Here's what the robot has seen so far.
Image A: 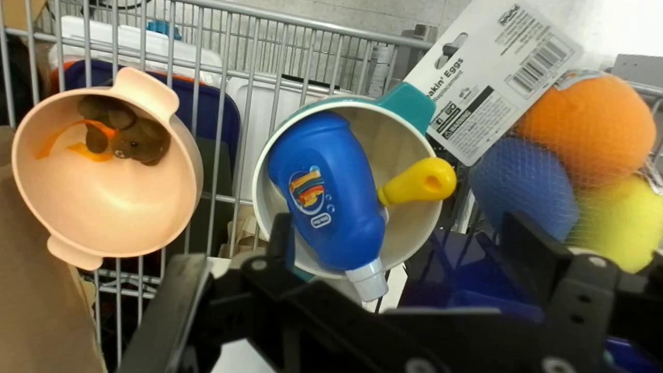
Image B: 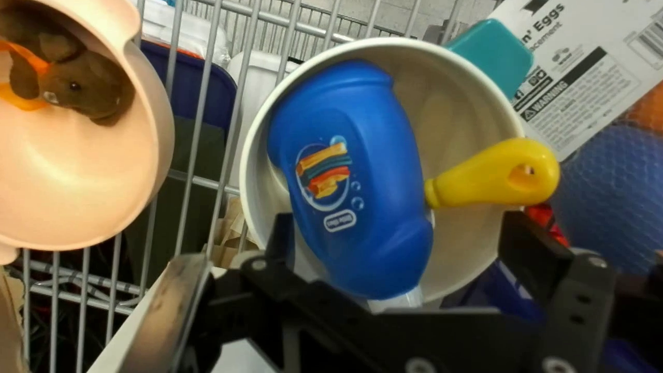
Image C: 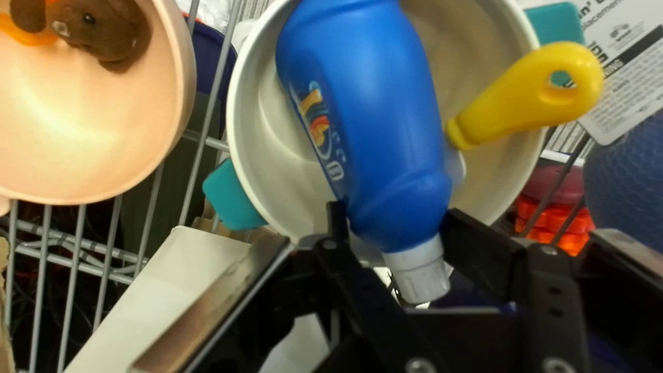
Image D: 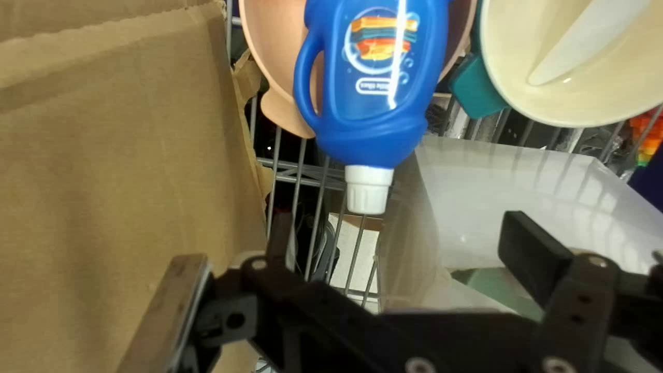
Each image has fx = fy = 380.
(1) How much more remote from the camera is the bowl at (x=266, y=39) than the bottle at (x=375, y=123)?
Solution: About 4.2 cm.
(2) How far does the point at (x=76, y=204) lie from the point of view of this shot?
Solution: Approximately 13.0 cm.
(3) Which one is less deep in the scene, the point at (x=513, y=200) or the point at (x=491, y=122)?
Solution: That's the point at (x=513, y=200).
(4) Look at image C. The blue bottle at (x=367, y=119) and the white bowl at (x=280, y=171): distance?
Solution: Looks like 6.6 cm.
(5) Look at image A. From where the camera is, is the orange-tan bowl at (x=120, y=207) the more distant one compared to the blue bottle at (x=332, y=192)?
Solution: yes
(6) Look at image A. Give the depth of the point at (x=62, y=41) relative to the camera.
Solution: Approximately 27.8 cm.
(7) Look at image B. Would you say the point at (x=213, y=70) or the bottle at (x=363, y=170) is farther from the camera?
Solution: It would be the point at (x=213, y=70).
